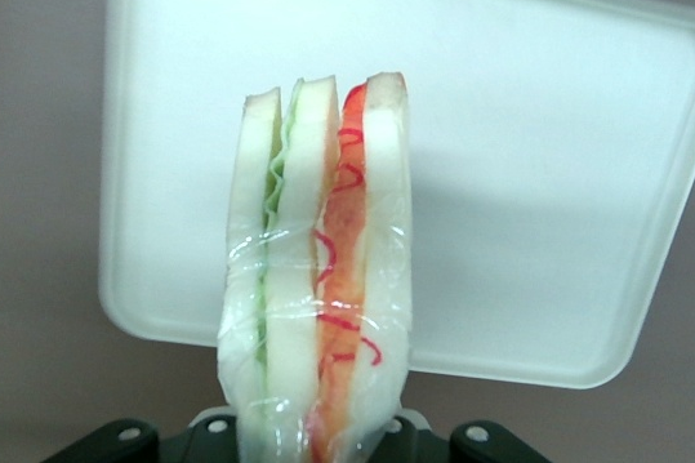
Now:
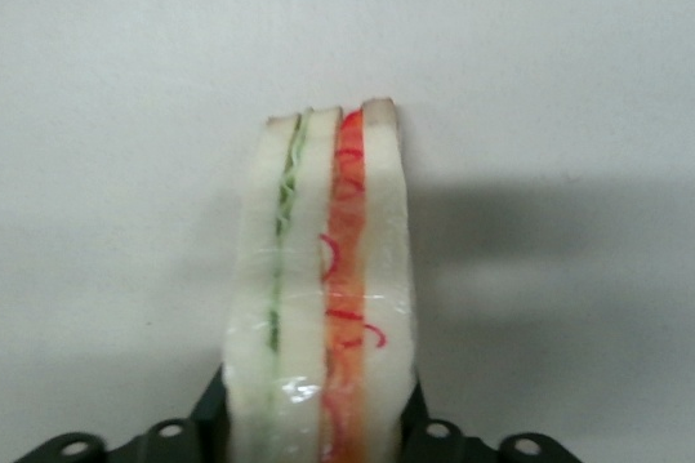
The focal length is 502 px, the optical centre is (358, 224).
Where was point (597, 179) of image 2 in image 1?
[562, 174]
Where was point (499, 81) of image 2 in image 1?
[526, 107]
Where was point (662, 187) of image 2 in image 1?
[593, 186]
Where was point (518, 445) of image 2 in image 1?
on the gripper
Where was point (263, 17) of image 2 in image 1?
[410, 38]
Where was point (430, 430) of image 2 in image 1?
on the gripper
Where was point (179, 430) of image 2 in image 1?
on the gripper
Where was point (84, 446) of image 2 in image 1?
on the gripper
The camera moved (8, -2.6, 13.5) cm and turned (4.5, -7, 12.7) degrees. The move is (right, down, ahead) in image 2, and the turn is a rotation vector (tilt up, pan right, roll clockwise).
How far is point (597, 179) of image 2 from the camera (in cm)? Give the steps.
In image 1: (562, 174)
Lens distortion: small
Corrected for the turn = (562, 174) rotated by (-4.5, 7, -12.7) degrees = (622, 159)
Parallax in x = 622 − 597 = 25 px
Pixels from centre = 622 − 358 = 264 px
Depth = (focal length × move right − pixels from centre × move ahead) ÷ parallax = (502 × 8 − 264 × 13.5) ÷ 25 = (4016 − 3564) ÷ 25 = 452 ÷ 25 = 18.1 cm
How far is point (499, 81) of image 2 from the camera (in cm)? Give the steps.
In image 1: (526, 107)
Lens distortion: small
Corrected for the turn = (526, 107) rotated by (-4.5, 7, -12.7) degrees = (566, 102)
Parallax in x = 566 − 499 = 67 px
Pixels from centre = 566 − 358 = 208 px
Depth = (focal length × move right − pixels from centre × move ahead) ÷ parallax = (502 × 8 − 208 × 13.5) ÷ 67 = (4016 − 2808) ÷ 67 = 1208 ÷ 67 = 18.0 cm
